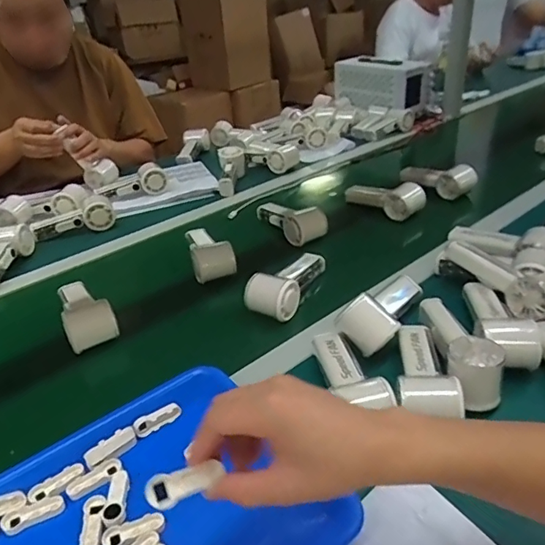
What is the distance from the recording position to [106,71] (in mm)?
1225

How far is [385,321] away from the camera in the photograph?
0.568 m

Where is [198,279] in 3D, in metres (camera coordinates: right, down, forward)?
(-0.114, 0.011, 0.754)

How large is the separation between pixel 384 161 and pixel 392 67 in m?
0.274

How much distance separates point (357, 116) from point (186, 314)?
0.861 metres

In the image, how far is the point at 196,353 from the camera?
0.674 m

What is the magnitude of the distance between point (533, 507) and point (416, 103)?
1.237 metres

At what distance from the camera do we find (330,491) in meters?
0.290

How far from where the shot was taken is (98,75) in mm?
1216

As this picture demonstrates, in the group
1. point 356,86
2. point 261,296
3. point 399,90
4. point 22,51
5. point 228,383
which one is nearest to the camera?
point 228,383

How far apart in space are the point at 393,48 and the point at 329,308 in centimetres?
132.1

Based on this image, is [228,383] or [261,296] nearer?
[228,383]

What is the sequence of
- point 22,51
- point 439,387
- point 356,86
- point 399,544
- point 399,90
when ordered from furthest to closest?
point 356,86, point 399,90, point 22,51, point 439,387, point 399,544

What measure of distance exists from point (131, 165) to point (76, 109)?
0.186 metres

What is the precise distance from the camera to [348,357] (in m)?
0.539

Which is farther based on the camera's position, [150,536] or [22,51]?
[22,51]

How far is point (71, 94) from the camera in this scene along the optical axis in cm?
119.8

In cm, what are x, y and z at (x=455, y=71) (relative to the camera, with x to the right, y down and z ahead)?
(50.1, -54.9, 133.9)

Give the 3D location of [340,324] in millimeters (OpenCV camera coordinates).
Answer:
(80, 61, 578)

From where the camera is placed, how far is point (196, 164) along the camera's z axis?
1179 mm

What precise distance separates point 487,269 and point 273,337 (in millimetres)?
294

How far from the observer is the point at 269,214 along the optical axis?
0.905 metres

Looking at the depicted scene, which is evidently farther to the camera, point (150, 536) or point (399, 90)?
point (399, 90)
